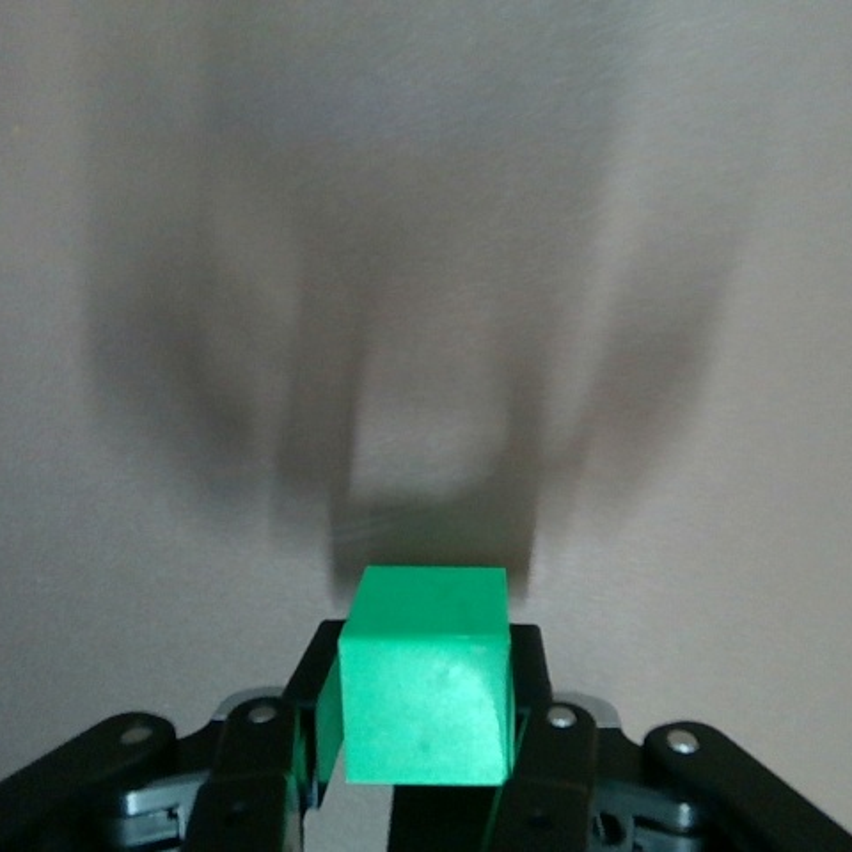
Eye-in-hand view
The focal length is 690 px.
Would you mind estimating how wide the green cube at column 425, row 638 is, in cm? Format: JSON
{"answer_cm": 3.2}

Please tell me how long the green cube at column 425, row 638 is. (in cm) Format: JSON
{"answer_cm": 4.6}

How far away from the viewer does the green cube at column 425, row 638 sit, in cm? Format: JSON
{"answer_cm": 13.1}

